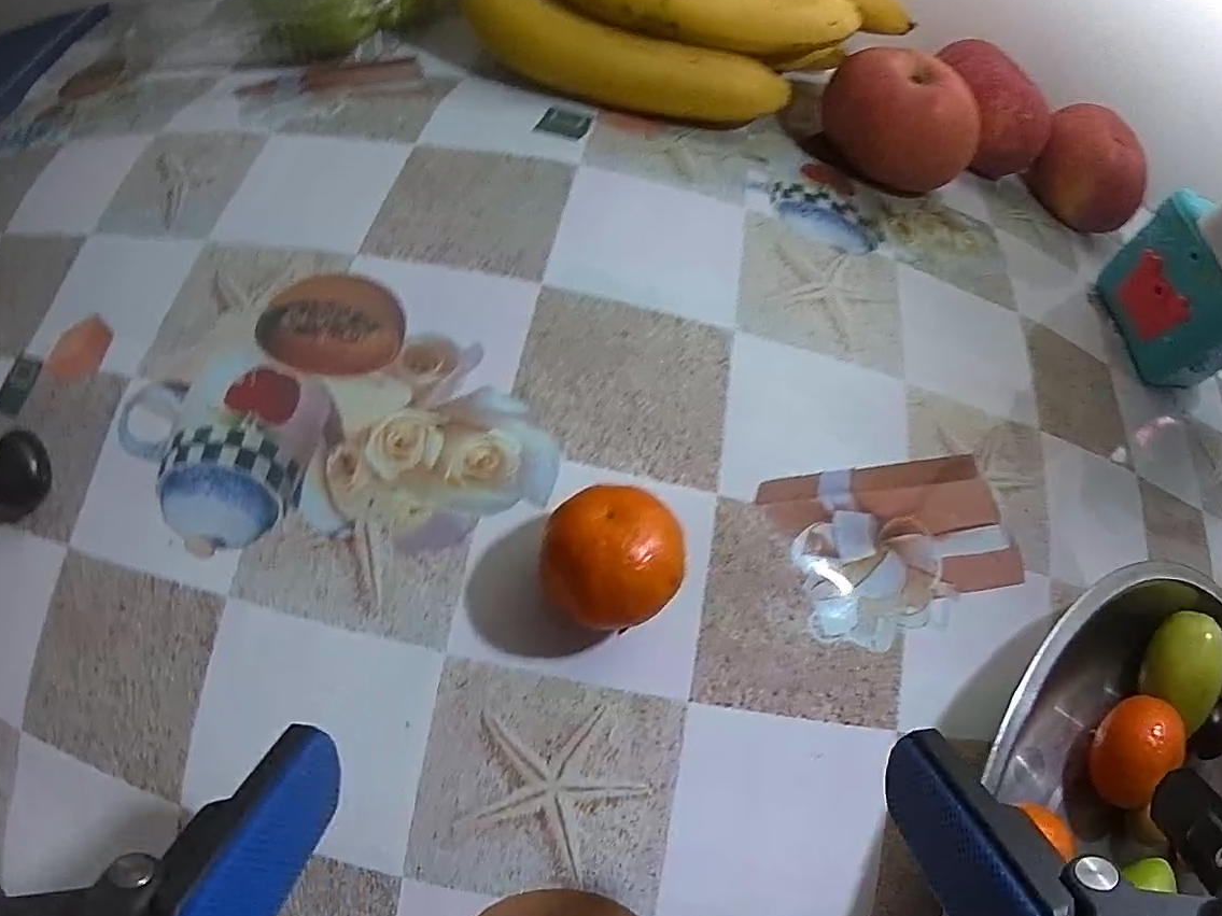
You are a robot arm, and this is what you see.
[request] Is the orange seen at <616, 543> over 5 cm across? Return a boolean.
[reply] false
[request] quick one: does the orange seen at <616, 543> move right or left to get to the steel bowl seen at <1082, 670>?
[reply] right
